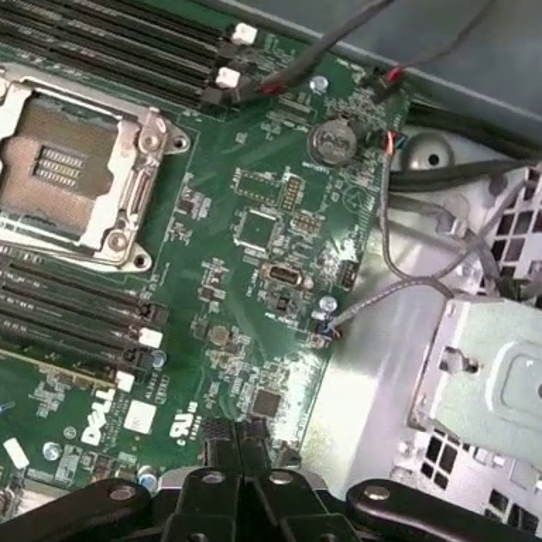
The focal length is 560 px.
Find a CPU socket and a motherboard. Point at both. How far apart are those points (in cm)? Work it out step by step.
CPU socket: at (57, 157), depth ≈ 24.6 cm
Motherboard: at (44, 256), depth ≈ 24.7 cm
Gap in the image plane ≈ 4.4 cm
Depth gap = 24.7 - 24.6 = 0.1 cm
Total distance = sqrt(gap in the image plane^2 + depth gap^2) = sqrt(4.4^2 + 0.1^2) = 4.4 cm
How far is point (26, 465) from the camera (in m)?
0.25
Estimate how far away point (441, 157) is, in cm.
27.8
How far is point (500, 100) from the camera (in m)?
0.26
